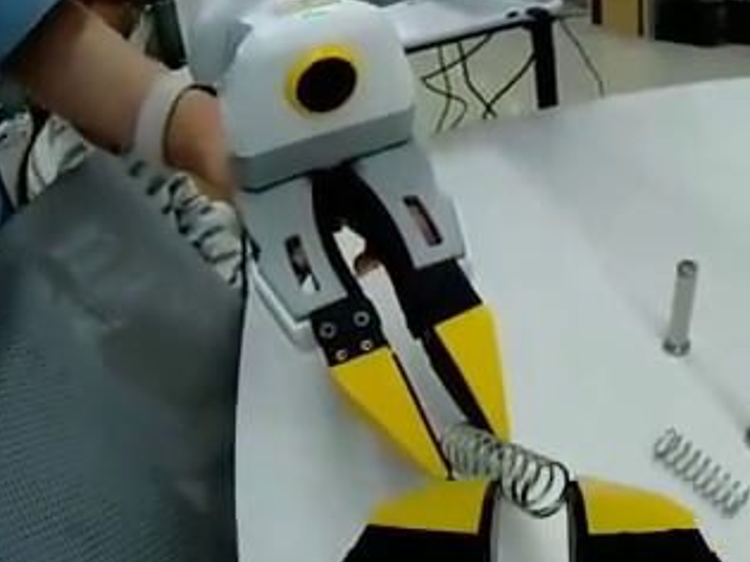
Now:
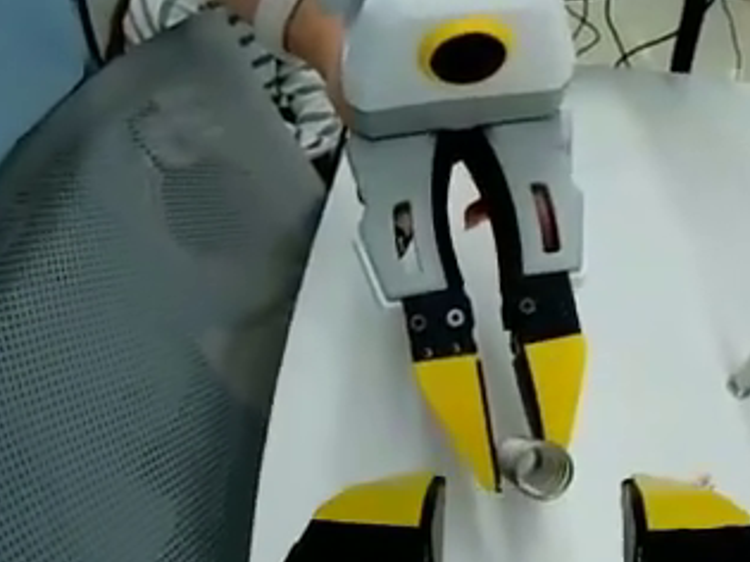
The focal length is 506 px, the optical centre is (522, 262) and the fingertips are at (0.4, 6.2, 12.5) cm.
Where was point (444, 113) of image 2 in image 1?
[315, 149]
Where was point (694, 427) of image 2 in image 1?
[639, 391]
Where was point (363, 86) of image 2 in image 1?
[241, 135]
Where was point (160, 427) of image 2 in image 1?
[134, 543]
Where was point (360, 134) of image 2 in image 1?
[246, 188]
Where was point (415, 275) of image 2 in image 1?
[316, 293]
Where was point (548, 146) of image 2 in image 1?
[412, 166]
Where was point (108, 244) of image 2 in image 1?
[49, 375]
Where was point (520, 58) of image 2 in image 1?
[369, 78]
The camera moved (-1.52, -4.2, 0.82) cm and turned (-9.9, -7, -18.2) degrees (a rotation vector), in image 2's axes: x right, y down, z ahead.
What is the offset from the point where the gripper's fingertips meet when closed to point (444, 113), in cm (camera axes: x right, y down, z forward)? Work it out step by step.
In image 1: (315, 149)
Lens distortion: too large to triangulate
Estimated depth ≈ 15.2 cm
Right of the camera ≈ -2.5 cm
Down from the camera ≈ -4.7 cm
Offset = (right, down, depth) - fingertips = (-2.5, -4.7, 15.2) - (0.4, 6.2, 12.5) = (-2.9, -10.9, 2.7) cm
If I closed now, would that point be between the fingertips? no
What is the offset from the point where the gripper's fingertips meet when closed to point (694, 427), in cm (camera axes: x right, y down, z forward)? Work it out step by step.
In image 1: (639, 391)
Lens distortion: too large to triangulate
Estimated depth ≈ 25.3 cm
Right of the camera ≈ 9.3 cm
Down from the camera ≈ 8.9 cm
Offset = (right, down, depth) - fingertips = (9.3, 8.9, 25.3) - (0.4, 6.2, 12.5) = (8.9, 2.7, 12.8) cm
If I closed now, would that point be between the fingertips? no
